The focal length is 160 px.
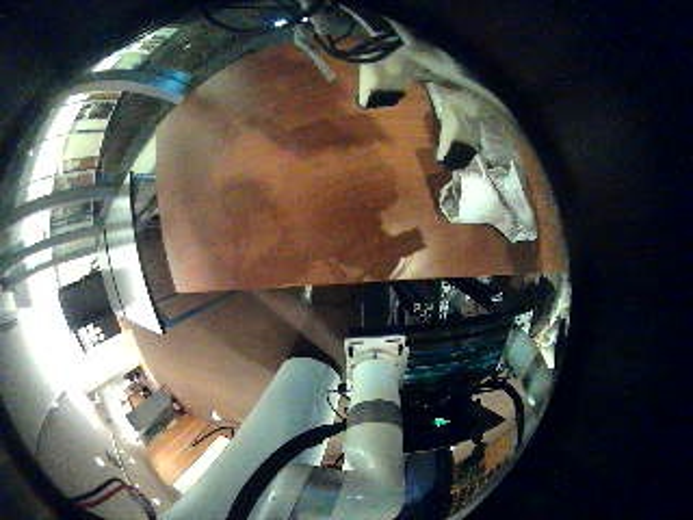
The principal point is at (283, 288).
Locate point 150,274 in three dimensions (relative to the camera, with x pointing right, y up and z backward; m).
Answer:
(-1.861, 0.204, -1.903)

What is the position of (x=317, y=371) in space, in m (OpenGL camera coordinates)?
(0.237, -0.558, -1.000)

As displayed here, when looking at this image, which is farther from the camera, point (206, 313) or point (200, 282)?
point (206, 313)

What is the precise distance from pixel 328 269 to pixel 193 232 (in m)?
0.318

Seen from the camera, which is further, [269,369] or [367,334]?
[269,369]

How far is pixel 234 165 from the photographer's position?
0.256 m

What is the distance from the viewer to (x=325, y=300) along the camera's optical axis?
1011mm

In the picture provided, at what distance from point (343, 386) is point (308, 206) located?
41.4cm

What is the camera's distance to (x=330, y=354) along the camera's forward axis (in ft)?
3.712

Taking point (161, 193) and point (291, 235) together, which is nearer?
point (291, 235)

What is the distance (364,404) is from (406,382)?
0.193 m

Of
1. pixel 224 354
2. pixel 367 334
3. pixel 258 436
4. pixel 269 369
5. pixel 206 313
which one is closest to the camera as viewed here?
pixel 367 334

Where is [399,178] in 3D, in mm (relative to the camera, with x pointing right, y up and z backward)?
(165, 154, -166)

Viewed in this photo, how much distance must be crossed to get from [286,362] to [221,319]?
0.754m

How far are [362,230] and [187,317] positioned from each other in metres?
0.874

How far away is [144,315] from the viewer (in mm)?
700

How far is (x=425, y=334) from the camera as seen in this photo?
0.251 m

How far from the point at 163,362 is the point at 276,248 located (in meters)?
4.262

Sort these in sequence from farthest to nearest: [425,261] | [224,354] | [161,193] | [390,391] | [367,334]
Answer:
[224,354]
[161,193]
[367,334]
[390,391]
[425,261]

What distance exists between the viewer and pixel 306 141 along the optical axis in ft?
0.650

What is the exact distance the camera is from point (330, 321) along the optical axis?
1.048 m

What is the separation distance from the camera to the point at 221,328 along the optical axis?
154.5 centimetres

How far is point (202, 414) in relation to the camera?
3.260 meters
